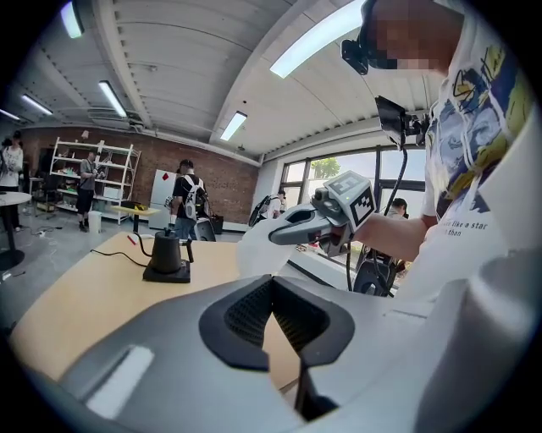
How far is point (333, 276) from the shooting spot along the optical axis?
6.116ft

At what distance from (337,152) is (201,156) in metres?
3.704

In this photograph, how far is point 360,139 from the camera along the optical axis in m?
1.732

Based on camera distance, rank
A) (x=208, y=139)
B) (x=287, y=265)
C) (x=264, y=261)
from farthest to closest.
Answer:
(x=208, y=139), (x=287, y=265), (x=264, y=261)

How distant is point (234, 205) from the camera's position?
429.5 centimetres

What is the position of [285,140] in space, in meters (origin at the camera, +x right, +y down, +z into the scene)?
(0.387, -1.895, 2.990)

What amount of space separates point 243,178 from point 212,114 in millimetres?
2291

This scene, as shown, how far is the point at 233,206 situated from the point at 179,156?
233.4 cm

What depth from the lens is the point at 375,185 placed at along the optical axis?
1699 millimetres

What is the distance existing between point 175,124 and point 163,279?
159.80 inches

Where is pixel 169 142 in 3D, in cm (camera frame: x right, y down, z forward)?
(-289.3, -207.8, 281.0)

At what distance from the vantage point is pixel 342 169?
234.7 centimetres

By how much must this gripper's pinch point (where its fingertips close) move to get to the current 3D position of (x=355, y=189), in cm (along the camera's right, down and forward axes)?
(11.7, -9.0, 5.8)

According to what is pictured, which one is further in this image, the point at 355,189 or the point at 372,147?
the point at 372,147

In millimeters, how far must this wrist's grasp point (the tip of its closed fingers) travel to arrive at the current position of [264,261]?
99

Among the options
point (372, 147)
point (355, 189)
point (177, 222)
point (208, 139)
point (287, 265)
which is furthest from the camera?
point (208, 139)

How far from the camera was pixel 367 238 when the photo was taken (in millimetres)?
229

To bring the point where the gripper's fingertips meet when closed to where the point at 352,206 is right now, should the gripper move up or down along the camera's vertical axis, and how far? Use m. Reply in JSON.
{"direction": "up", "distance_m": 0.065}

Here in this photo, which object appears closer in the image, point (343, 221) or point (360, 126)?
point (343, 221)

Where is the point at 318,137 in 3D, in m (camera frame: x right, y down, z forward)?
(0.991, -1.623, 2.349)

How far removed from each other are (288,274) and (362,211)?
241.4 centimetres

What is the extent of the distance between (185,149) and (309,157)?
11.539 ft

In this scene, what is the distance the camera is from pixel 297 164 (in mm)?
3464

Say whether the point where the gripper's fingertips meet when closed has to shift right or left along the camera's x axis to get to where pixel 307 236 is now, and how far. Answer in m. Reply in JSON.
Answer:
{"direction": "right", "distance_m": 0.047}

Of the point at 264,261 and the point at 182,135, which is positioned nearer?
the point at 264,261

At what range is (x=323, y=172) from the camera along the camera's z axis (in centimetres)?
274.2

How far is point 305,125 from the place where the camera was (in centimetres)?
219.4
